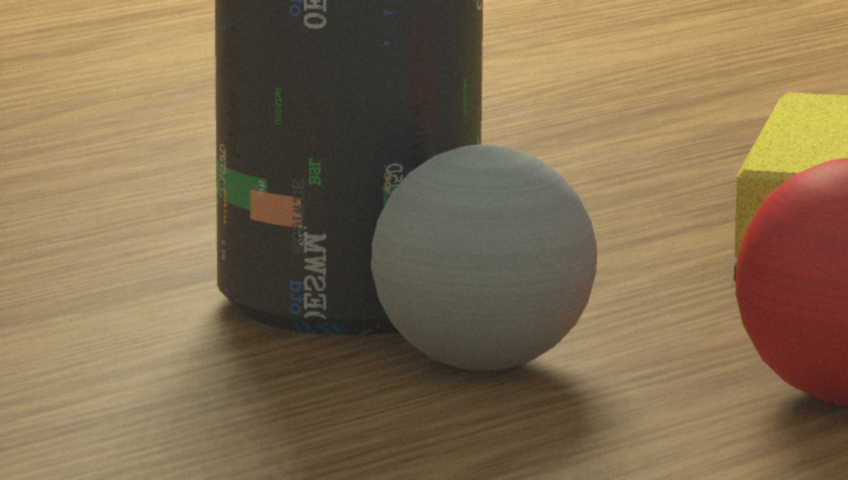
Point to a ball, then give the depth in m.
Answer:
[484, 257], 0.848 m

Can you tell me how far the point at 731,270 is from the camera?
0.974 m

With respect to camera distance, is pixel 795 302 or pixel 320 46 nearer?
pixel 795 302

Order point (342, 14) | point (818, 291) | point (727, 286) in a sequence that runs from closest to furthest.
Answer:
point (818, 291) → point (342, 14) → point (727, 286)

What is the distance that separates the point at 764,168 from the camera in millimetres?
953

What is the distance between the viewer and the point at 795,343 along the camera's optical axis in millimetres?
832

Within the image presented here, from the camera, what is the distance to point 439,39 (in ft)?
2.929

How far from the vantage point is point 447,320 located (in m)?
0.855

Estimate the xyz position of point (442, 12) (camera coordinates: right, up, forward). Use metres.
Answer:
(0.005, 0.058, 0.892)

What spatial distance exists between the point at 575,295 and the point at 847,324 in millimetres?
74

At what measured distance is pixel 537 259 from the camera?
851 mm

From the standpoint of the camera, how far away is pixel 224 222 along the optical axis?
3.012 ft

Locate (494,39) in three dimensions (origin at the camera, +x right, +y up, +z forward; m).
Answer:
(0.026, 0.074, 1.281)

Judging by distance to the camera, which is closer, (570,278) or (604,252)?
(570,278)

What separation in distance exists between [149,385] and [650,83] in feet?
1.261

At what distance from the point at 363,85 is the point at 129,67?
35.4 cm

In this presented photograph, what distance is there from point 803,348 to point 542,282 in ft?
0.220

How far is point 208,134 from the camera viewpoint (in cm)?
113.0
